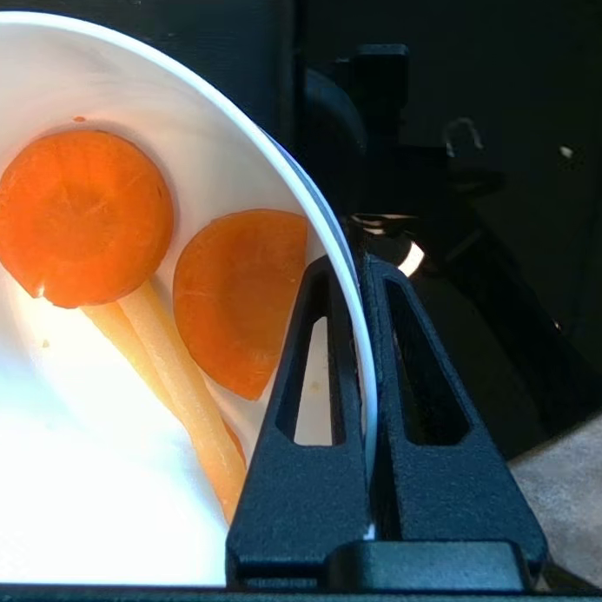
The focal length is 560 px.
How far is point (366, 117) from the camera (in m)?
0.216
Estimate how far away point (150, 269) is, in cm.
14.0
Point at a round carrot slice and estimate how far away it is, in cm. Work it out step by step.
Pixel: (240, 266)
Opposite edges: (210, 375), (256, 209)
Size in the image = √((256 - 210)² + (375 - 209)²) = 172 px
Physical size ≈ 4.3 cm
Distance from the camera = focal length × physical size / size in the image = 560 × 4.3 / 172 = 14.0 cm
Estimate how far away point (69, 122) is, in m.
0.134
